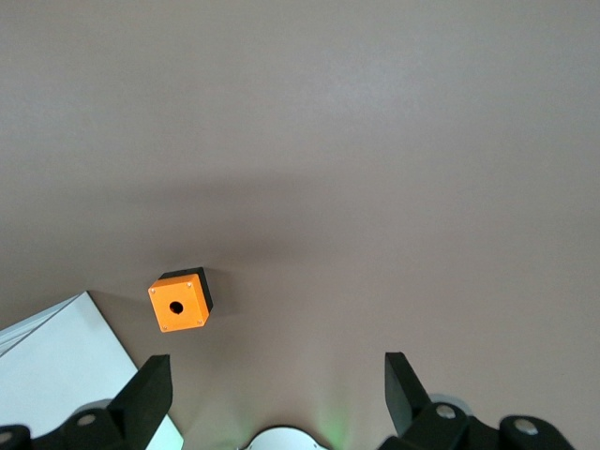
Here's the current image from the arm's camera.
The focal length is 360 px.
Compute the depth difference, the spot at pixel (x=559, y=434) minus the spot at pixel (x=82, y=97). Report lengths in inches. approx. -17.9 in
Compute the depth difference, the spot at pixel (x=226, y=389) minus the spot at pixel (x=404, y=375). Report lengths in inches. approx. 22.0 in
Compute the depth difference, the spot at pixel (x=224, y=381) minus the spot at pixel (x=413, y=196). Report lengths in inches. approx. 4.0 in
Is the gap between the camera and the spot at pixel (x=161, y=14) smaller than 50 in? yes
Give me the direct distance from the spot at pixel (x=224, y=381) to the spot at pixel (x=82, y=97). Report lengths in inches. approx. 21.2 in
